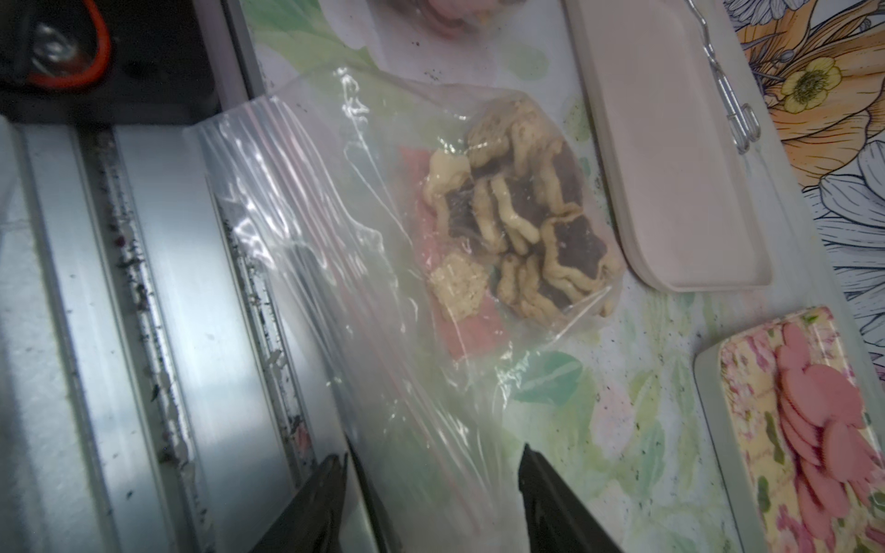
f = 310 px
what side of the yellow floral tray at pixel (735, 369) is the gripper on, horizontally speaking, in this image?
A: right B: left
B: left
For moving the ziploc bag at pixel (410, 208) to the yellow floral tray at pixel (735, 369), state the direction in the image: up or down.
A: up B: down
B: down
Is the ziploc bag at pixel (410, 208) to the right of the gripper?
A: Yes B: No
B: No
to bring the yellow floral tray at pixel (735, 369) to the ziploc bag at pixel (410, 208), closer to camera or farther from camera?
A: closer B: farther
A: closer
